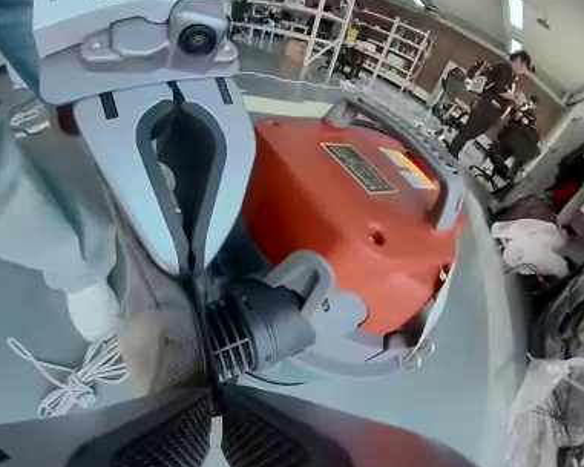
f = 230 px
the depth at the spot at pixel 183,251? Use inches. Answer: 5 inches
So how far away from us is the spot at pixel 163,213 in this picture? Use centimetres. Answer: 11 centimetres
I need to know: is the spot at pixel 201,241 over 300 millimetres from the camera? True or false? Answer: false
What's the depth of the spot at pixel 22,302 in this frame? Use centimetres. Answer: 28 centimetres
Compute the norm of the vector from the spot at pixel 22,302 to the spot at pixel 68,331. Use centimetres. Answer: 16 centimetres
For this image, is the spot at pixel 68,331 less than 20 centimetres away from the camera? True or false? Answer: false
